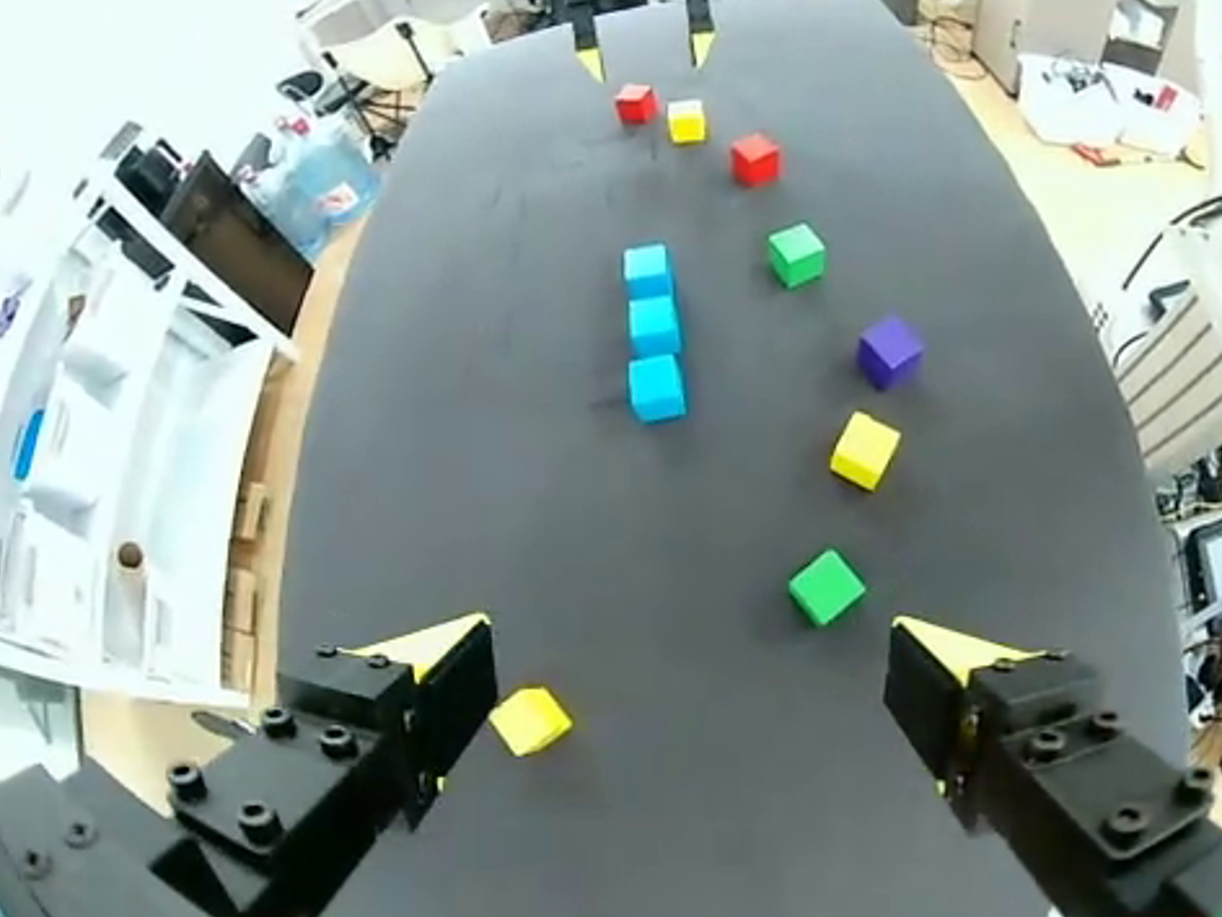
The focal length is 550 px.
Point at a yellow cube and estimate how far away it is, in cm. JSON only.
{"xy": [526, 718], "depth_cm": 26.9}
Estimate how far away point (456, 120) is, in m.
0.584
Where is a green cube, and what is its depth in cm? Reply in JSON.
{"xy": [827, 589], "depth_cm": 27.8}
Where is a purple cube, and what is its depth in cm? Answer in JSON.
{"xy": [889, 348], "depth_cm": 32.6}
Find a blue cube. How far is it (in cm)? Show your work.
Position in the image: (653, 376)
Endpoints: (657, 356), (657, 420)
Size in the image = 420 - 356 = 64 px
Actual size ~ 4.2 cm
Depth = focal length * actual size / size in the image = 550 * 4.2 / 64 = 36.1 cm
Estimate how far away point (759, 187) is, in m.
0.439
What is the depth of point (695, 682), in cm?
29.4
